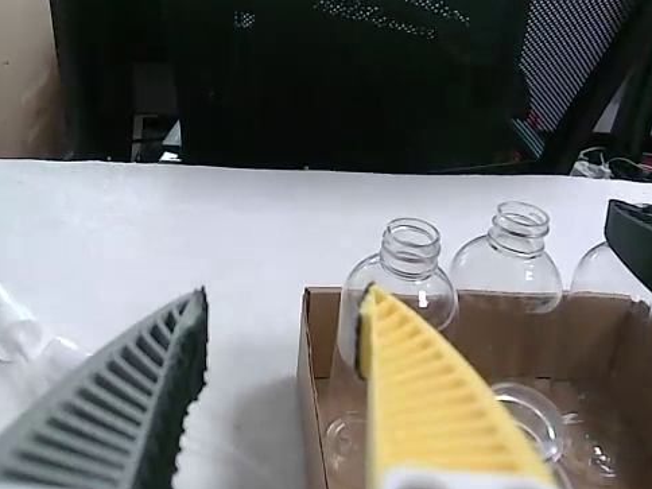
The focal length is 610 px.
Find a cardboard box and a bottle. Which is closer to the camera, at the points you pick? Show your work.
Cardboard box: at (592, 353), depth ≈ 34.0 cm
Bottle: at (504, 260), depth ≈ 29.7 cm
Depths: 29.7 < 34.0
Closer: bottle
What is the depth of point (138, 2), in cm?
209.4
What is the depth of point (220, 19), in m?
0.704
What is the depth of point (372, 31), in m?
0.668
